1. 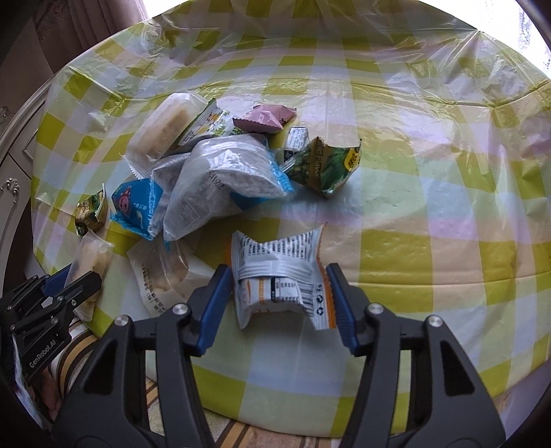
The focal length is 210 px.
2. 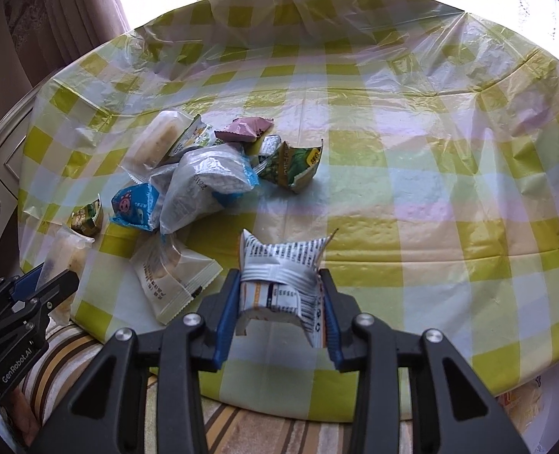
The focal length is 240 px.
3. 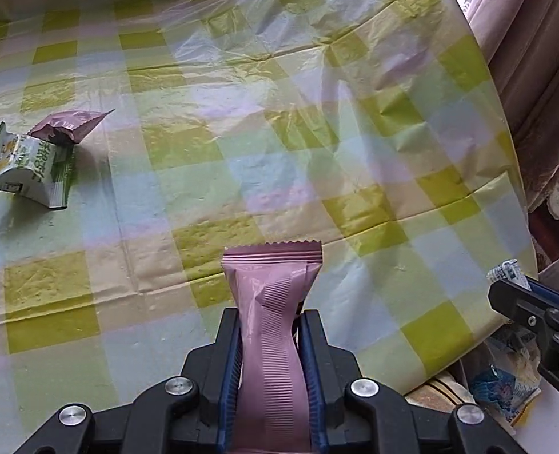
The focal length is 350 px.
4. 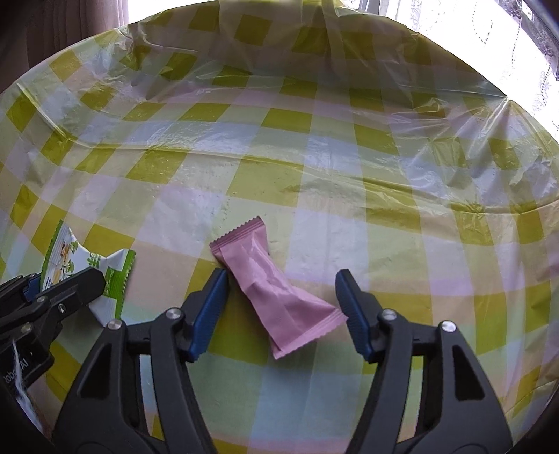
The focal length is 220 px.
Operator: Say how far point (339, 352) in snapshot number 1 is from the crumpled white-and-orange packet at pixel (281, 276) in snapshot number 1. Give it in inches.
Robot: 2.4 inches.
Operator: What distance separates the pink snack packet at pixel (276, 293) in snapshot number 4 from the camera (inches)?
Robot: 3.7 inches.
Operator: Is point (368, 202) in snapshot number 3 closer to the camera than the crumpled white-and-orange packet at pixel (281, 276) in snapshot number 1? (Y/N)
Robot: N.
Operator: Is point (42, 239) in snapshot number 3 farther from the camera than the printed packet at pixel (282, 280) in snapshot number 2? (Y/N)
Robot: Y.
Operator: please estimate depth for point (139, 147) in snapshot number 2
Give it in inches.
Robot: 7.0 inches.
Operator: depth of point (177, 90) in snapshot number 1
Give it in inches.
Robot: 11.5 inches.
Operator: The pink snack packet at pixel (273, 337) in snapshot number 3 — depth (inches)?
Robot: 3.9 inches.
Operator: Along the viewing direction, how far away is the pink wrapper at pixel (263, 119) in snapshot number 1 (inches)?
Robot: 6.0 inches.
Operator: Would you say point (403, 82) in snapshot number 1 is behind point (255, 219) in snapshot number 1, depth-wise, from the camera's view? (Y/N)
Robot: Y.
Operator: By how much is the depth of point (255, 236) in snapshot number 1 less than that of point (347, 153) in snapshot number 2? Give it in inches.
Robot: 2.8 inches.
